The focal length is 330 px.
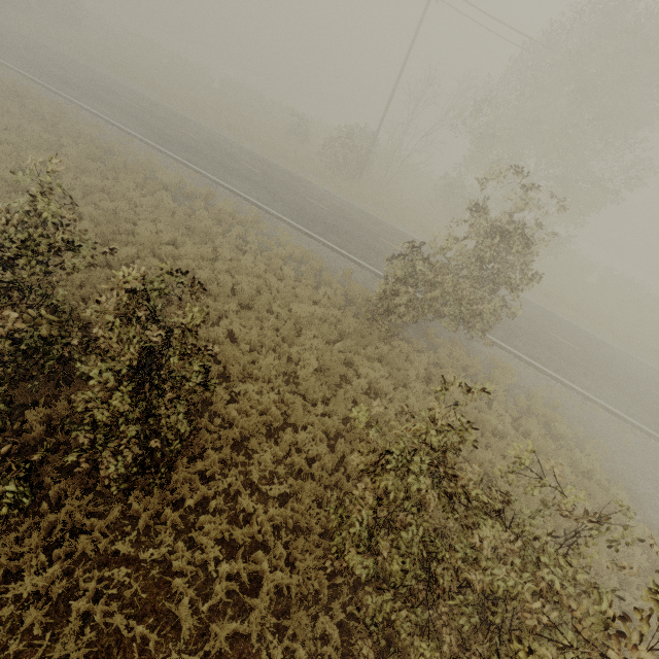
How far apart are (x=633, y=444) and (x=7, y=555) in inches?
691

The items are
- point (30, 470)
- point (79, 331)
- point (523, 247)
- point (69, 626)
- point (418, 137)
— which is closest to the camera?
point (69, 626)

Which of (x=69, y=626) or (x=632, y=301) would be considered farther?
(x=632, y=301)

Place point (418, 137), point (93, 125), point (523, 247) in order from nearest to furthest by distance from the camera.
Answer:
point (523, 247), point (93, 125), point (418, 137)

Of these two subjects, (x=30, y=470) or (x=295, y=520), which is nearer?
(x=30, y=470)

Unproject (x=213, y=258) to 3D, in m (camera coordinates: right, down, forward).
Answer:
(-4.38, -2.67, 12.46)

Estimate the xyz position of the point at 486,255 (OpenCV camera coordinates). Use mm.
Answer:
(4498, -2109, 9438)

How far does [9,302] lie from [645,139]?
1051 inches

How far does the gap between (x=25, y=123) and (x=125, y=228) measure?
9.26 meters

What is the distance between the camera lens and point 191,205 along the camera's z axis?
1461 cm

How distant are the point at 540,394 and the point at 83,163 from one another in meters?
20.1

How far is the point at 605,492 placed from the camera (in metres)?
9.66

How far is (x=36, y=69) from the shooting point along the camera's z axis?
68.4 ft

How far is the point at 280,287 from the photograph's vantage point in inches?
468

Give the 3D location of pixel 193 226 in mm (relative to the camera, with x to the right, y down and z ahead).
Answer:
(-5444, -4129, 13148)

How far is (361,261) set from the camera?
15797 mm

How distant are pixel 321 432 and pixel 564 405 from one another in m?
10.3

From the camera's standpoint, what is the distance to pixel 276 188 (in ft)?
62.2

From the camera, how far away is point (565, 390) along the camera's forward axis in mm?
13375

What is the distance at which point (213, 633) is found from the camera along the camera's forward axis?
16.1ft

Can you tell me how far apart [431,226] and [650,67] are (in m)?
13.2

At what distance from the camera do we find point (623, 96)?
16.8 metres

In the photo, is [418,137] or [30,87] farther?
[418,137]
